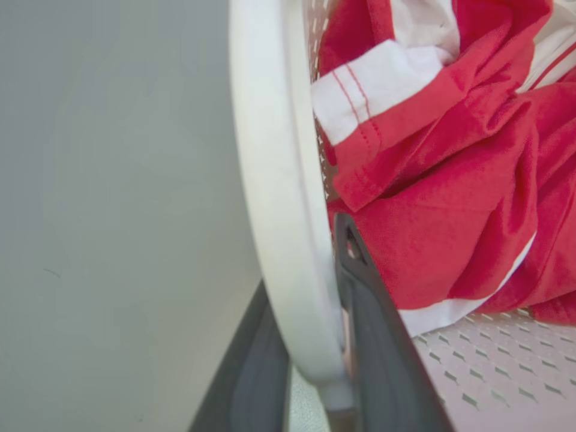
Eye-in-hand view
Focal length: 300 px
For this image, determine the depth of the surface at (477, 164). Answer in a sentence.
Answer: The surface at (477, 164) lies at roughly 11.3 centimeters from the camera.
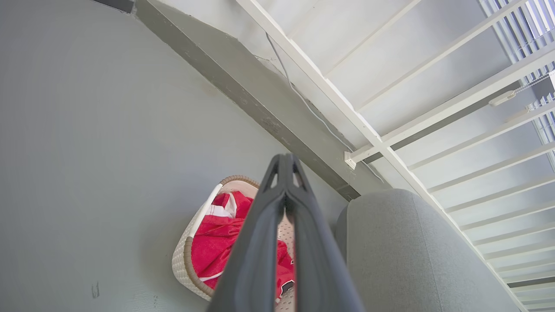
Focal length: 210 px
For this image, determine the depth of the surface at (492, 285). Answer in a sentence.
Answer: The surface at (492, 285) lies at roughly 51.8 centimeters from the camera.
